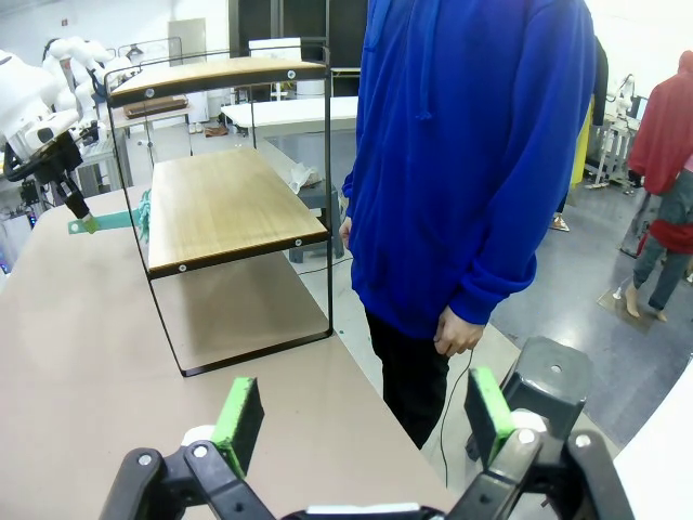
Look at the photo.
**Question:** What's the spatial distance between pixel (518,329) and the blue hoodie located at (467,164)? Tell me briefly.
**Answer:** The estimated distance from the blue hoodie located at (467,164) to pixel (518,329) is 1.50 m.

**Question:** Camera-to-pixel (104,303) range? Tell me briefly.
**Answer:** The distance between the lens and pixel (104,303) is 0.56 m.

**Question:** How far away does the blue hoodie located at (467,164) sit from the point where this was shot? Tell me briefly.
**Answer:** The distance between the lens and the blue hoodie located at (467,164) is 0.52 m.

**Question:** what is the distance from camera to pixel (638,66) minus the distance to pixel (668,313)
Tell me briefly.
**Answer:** Seen from the camera, pixel (638,66) lies further off than pixel (668,313) by about 1.52 m.

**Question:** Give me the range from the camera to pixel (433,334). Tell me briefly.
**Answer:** The distance between the lens and pixel (433,334) is 0.72 m.

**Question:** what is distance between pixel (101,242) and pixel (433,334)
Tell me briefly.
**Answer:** Measured point to point, pixel (101,242) and pixel (433,334) are 0.73 m apart.

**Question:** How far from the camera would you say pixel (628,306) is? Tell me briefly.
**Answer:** From the lens, pixel (628,306) is about 1.84 m away.

